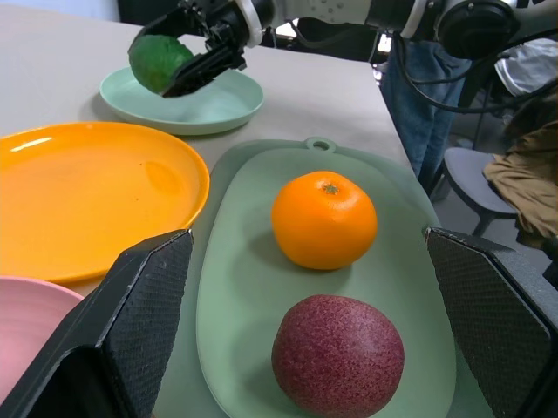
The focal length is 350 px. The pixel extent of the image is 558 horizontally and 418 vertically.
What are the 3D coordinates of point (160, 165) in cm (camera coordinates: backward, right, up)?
(-32.2, -11.0, 4.3)

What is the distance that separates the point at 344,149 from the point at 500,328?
1.127 feet

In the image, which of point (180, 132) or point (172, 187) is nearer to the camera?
point (172, 187)

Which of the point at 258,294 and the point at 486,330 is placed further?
the point at 258,294

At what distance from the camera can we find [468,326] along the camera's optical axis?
3.16 inches

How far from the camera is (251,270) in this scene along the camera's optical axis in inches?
9.63

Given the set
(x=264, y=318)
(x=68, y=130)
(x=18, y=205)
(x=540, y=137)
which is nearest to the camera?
(x=264, y=318)

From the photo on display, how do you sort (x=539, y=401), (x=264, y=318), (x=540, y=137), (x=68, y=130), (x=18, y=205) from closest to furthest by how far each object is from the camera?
1. (x=539, y=401)
2. (x=264, y=318)
3. (x=18, y=205)
4. (x=68, y=130)
5. (x=540, y=137)

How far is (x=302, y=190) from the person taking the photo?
236 millimetres

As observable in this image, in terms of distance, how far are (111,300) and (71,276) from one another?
169 millimetres

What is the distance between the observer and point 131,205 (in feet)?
0.916

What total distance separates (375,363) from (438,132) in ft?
3.600

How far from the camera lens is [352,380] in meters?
0.147

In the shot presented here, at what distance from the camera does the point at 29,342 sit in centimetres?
18.0

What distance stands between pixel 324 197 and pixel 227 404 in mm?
134

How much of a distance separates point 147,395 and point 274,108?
0.437 metres

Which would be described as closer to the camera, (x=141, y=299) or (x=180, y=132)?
(x=141, y=299)

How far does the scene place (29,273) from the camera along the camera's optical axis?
0.702 ft

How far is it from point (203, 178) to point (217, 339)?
0.465 ft

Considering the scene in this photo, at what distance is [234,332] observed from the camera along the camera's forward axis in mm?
207

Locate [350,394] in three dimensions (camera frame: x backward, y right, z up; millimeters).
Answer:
(-148, 31, -79)

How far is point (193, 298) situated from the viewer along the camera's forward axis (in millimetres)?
222

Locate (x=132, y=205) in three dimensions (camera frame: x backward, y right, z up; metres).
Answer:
(-0.278, -0.118, 0.004)
